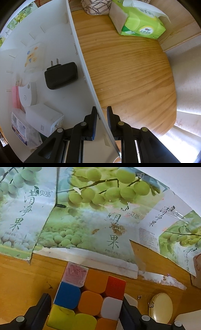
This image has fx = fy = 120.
Question: What's the distance from my viewpoint to the surface at <49, 213>? Measure in cm. Just the number.
Answer: 17.4

Question: Compute the norm of the vector from the surface at <62, 243> to the round cream disc at <161, 307>. Measure in cm. Just the number.
Answer: 17.5

Question: is the round cream disc at <161, 307> behind the scrambled puzzle cube at <89, 303> depth-wise
Return a boolean.
Answer: True

Question: Determine whether the surface at <37, 249> is located at a distance greater than 8 cm from the camera. Return a boolean.
Answer: True

Question: depth check: the surface at <93, 234> beyond the surface at <35, 292>? Return a boolean.
Answer: True

Question: Range to the surface at <154, 217>? Measure in cm. Just the number.
Answer: 19.2

